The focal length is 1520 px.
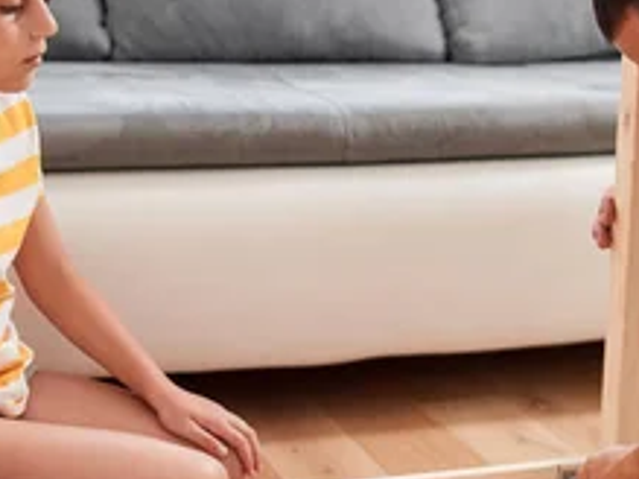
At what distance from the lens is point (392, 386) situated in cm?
228

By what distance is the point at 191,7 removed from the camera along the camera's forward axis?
2615mm

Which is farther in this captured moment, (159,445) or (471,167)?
(471,167)

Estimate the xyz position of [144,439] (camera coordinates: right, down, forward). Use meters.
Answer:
(-0.18, 0.20, 1.53)

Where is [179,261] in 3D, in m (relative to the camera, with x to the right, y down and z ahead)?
(-0.18, 0.03, 2.01)

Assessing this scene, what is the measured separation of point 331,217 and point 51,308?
515 mm

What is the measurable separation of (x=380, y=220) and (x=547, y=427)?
37 cm

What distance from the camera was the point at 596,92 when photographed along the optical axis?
230 cm

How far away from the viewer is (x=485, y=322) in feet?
7.11

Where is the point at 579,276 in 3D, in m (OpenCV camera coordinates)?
(0.38, 0.05, 2.20)

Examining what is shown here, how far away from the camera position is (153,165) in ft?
6.64

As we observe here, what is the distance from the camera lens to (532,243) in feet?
7.11

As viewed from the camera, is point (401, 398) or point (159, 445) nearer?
point (159, 445)

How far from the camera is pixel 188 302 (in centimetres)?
202

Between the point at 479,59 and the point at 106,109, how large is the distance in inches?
37.3

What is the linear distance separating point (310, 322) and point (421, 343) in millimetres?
176

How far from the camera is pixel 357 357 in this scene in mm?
2128

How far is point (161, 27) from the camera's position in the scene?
2606mm

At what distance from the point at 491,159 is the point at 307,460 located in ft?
1.74

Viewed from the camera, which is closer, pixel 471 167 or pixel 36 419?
pixel 36 419

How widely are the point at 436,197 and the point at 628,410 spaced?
25.3 inches
